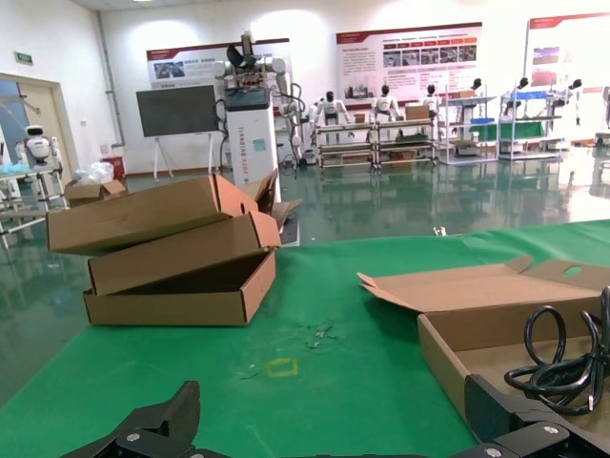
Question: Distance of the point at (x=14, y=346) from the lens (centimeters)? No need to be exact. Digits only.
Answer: 214

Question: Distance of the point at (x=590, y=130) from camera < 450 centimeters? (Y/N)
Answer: N

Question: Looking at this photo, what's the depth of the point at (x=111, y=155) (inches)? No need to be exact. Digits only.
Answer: 260

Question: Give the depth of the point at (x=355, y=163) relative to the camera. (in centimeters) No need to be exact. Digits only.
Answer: 590

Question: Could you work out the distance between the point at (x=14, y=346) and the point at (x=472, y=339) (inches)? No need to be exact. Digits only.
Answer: 102

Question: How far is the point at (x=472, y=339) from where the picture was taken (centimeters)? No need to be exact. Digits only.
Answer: 43

